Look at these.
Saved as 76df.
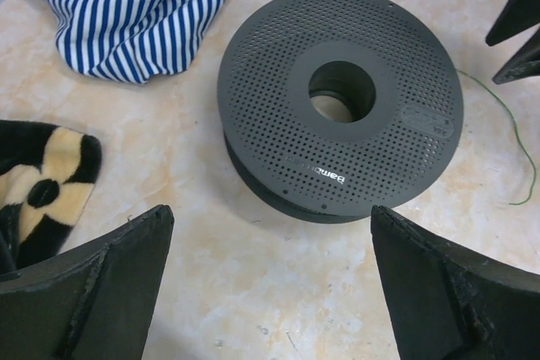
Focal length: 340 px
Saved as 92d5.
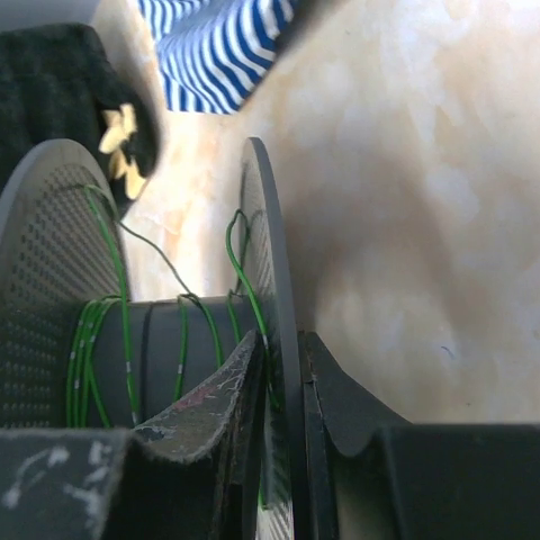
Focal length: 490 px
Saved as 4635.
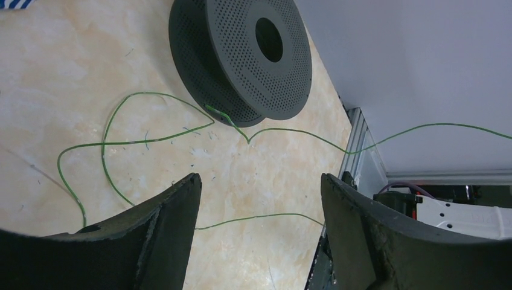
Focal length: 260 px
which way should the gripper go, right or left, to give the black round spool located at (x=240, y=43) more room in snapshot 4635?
right

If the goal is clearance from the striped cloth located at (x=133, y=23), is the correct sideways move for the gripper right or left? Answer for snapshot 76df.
right

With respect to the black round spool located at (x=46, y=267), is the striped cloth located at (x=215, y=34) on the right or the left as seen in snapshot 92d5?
right

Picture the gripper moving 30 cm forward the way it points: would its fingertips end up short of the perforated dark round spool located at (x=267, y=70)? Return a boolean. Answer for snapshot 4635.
False

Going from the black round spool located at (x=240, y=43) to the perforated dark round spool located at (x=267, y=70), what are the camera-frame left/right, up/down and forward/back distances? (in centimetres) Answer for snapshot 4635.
3.0 to the right, 1.9 down and 3.3 forward

